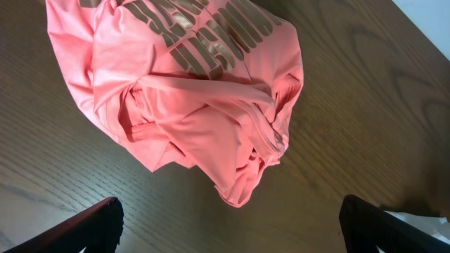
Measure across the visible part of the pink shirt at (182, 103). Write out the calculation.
Physical size ≈ 27.1 cm
Opposite edges: (76, 103), (293, 103)
Size in pixels = 293 − 76 = 217 px
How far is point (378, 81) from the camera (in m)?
0.387
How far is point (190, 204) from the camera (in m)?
0.303
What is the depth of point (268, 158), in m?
0.280
